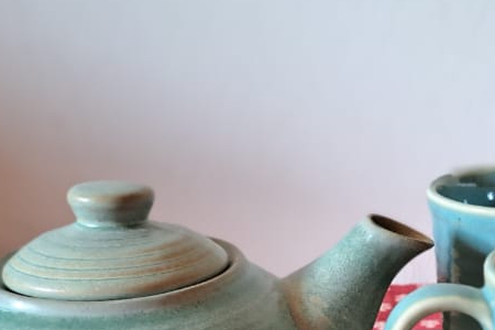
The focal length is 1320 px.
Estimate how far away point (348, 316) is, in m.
0.516
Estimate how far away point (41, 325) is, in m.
0.467
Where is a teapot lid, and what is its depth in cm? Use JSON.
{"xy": [111, 251], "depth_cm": 48.2}
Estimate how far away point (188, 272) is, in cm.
48.7
